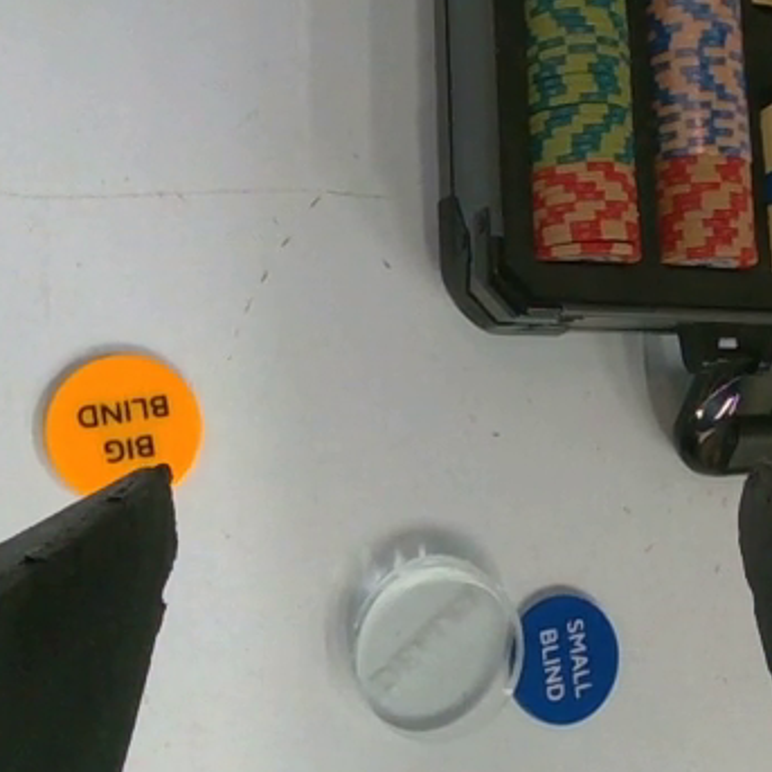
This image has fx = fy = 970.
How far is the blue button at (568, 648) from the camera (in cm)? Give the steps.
Physical span ~ 5.2 cm
Endpoints: (561, 726), (574, 589)
Apparent span = sqrt((574 - 561)**2 + (726 - 589)**2) = 138 px
Distance from the camera = focal length * physical span / apparent span = 970 * 5.2 / 138 = 36.6 cm
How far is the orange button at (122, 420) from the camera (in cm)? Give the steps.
Physical span ~ 4.9 cm
Endpoints: (42, 429), (201, 412)
Apparent span = sqrt((201 - 42)**2 + (429 - 412)**2) = 160 px
Distance from the camera = focal length * physical span / apparent span = 970 * 4.9 / 160 = 29.7 cm
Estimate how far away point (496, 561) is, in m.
0.367
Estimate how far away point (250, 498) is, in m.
0.330
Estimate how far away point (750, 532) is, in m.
0.143
